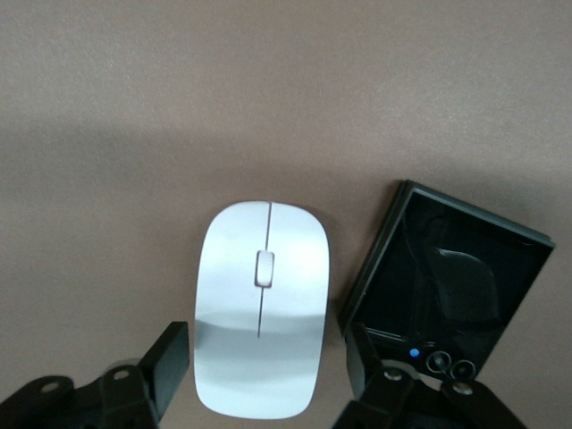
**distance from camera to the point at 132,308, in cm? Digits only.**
17.0

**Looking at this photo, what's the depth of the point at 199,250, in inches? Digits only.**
6.5

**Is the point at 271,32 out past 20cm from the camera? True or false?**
false

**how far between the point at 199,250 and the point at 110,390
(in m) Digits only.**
0.072

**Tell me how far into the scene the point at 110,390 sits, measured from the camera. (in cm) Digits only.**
10.3

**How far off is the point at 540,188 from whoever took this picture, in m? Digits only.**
0.158

